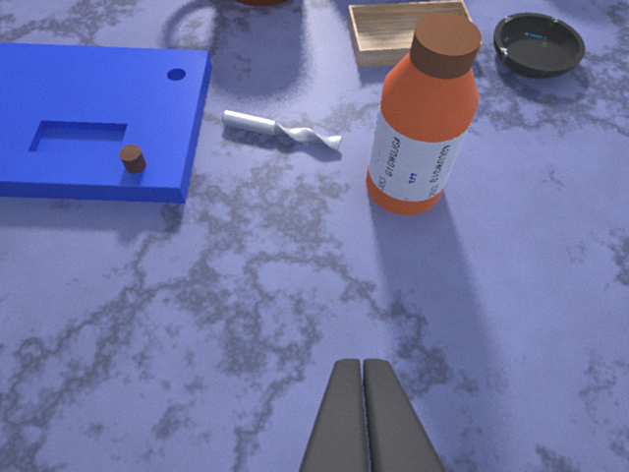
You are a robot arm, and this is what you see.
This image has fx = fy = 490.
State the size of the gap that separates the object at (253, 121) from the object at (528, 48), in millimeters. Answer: 145
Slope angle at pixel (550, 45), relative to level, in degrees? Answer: 1
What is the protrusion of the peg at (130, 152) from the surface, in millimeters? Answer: 12
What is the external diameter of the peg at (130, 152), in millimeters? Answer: 13
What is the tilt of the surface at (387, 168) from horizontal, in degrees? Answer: 90
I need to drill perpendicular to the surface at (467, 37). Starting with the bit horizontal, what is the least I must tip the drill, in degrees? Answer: 90
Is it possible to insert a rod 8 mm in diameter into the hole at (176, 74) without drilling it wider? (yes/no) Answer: Yes
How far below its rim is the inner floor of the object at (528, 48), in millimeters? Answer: 11
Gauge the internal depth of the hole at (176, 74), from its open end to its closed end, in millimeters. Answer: 6
